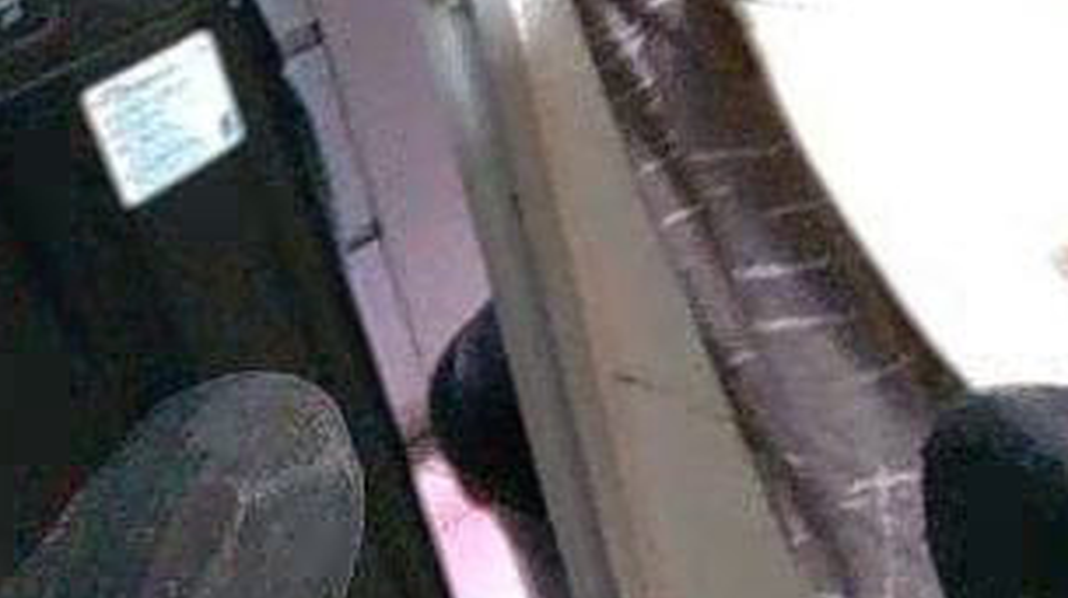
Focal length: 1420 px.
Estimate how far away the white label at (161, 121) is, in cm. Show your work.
Real size ~ 5.5 cm
Endpoints: (103, 151), (229, 89)
Size in pixels = sqrt((229 - 103)**2 + (151 - 89)**2) = 140 px
Depth = focal length * real size / size in pixels = 1420 * 5.5 / 140 = 55.8 cm
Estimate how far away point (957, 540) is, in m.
0.102
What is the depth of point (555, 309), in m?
0.653
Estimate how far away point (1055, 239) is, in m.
0.327
